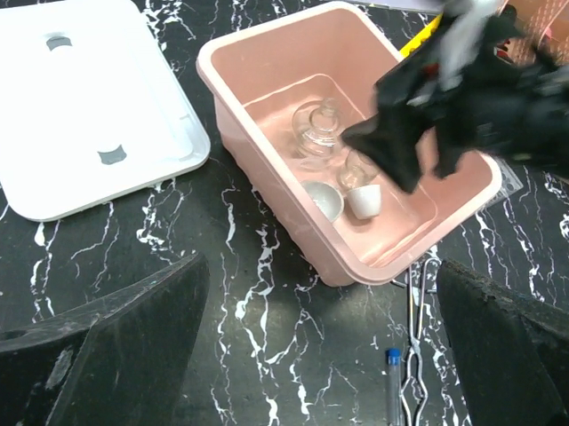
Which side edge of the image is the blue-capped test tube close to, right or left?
right
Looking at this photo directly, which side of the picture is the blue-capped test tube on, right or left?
right
